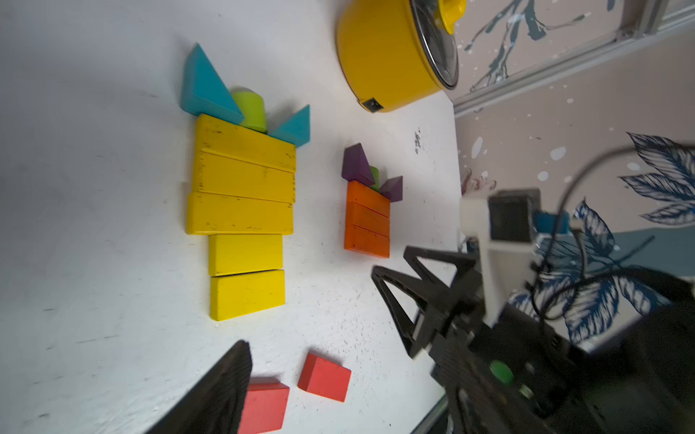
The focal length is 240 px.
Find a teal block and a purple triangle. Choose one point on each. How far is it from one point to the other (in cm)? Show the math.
Teal block: pixel (206, 97), depth: about 18.2 cm
Purple triangle: pixel (356, 166), depth: about 31.8 cm
Gap in the image plane: about 12.0 cm
Depth gap = 31.8 - 18.2 = 13.6 cm
Distance = sqrt(gap in the image plane^2 + depth gap^2) = sqrt(12.0^2 + 13.6^2) = 18.1 cm
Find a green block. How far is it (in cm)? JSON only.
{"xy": [375, 187], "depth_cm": 36.3}
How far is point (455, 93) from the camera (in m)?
0.796
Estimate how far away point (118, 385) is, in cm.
15.0
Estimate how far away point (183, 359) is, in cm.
17.6
